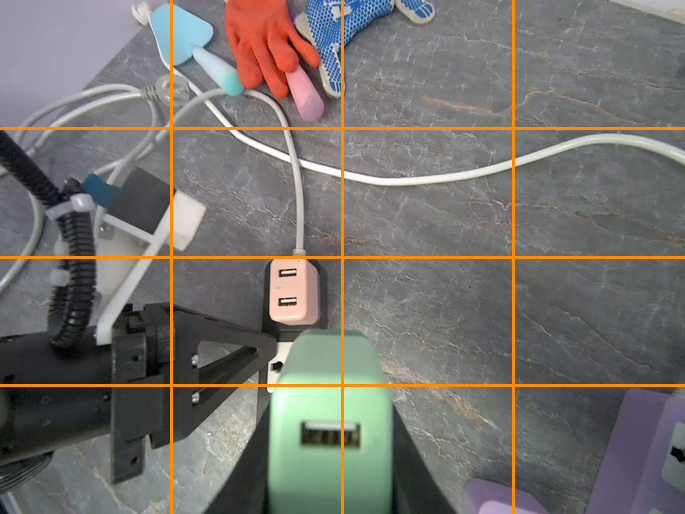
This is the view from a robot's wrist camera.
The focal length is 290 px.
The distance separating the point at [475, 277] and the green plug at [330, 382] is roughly 0.225 meters.
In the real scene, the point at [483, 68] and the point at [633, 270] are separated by 0.223 meters, point to point.
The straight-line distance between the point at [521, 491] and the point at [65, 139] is 0.588 meters.
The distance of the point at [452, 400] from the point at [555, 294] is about 0.116 meters.
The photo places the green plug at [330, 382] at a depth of 0.061 meters.
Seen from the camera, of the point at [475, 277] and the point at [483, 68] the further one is the point at [483, 68].
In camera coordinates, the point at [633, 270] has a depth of 0.244 meters.
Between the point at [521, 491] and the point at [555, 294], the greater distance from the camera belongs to the point at [555, 294].
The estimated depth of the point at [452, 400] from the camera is 0.233 meters.
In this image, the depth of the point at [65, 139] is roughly 0.355 meters.
